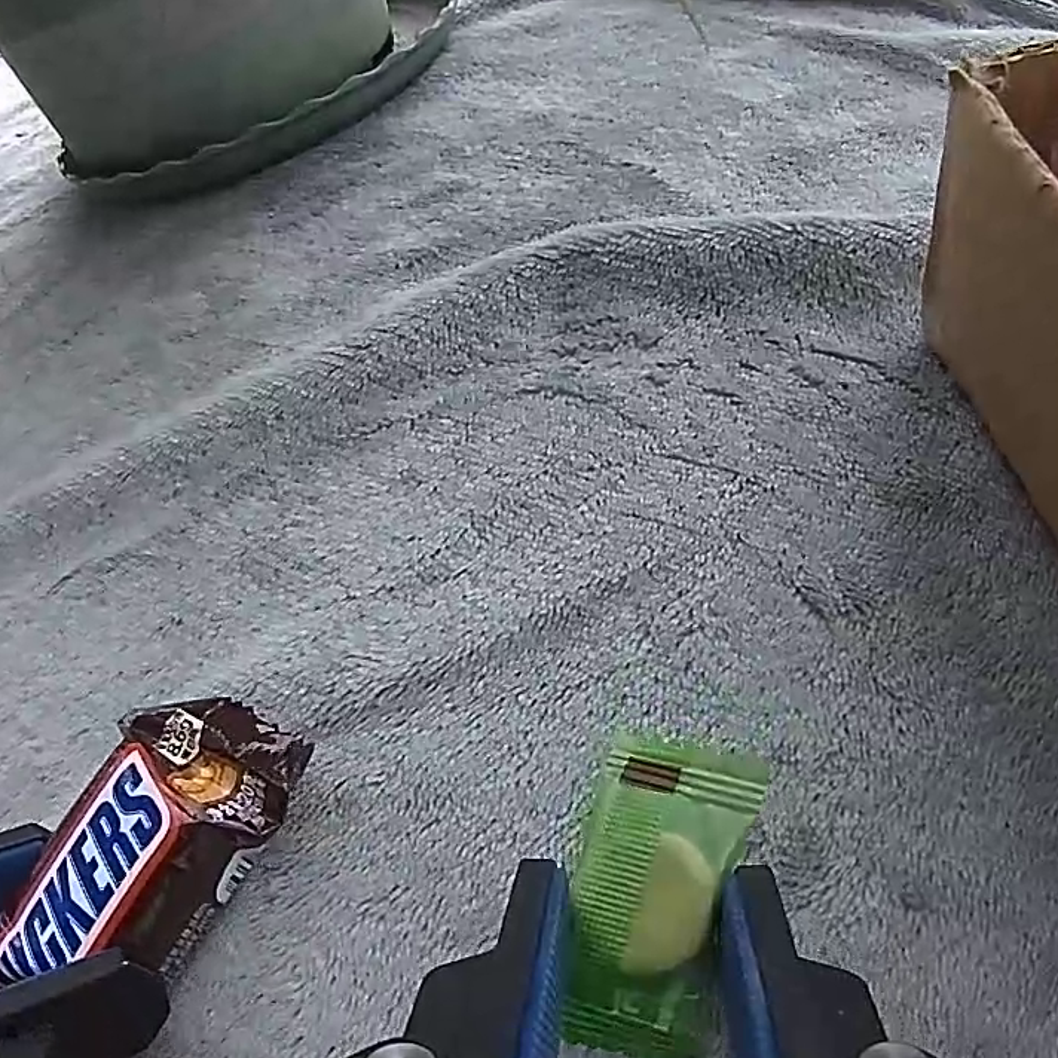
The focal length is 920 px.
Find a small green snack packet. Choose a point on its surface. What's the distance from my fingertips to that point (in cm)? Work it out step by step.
Where the fingertips would meet: pixel (640, 913), depth ≈ 12.9 cm
Small green snack packet: pixel (664, 823), depth ≈ 12.5 cm
Forward = object depth - fingertip depth = 12.5 - 12.9 = -0.4 cm
Right of the fingertips ≈ 0.3 cm
Down from the fingertips ≈ -1.4 cm
Total distance = √(forward² + right² + down²) = √((-0.4)² + 0.3² + (-1.4)²) = 1.5 cm
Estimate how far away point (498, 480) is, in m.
0.165
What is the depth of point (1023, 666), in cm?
13.7
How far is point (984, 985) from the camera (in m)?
0.117
